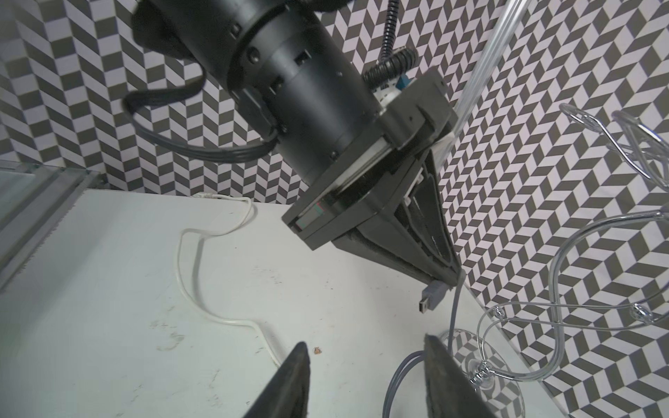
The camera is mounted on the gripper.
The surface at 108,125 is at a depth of 42.8 cm.
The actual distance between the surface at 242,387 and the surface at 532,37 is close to 74.8 cm.
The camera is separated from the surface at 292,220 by 12.6 cm.
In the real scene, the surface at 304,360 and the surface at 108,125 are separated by 53.6 cm, point to point.
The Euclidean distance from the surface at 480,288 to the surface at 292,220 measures 52.8 cm.
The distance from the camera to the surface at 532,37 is 46.3 cm.
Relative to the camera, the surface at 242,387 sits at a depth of 26.7 cm.
